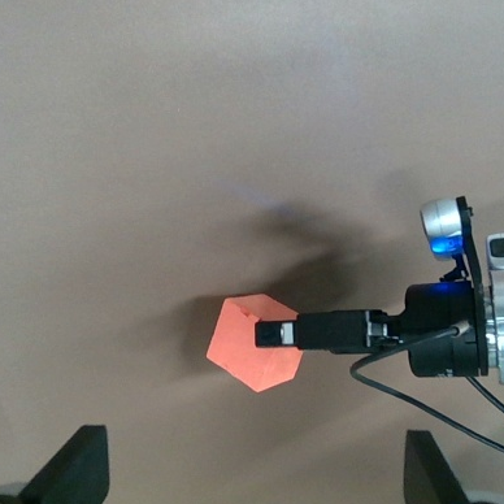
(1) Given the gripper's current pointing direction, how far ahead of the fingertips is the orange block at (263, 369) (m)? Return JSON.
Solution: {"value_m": 0.250}
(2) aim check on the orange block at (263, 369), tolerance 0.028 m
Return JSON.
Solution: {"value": false}
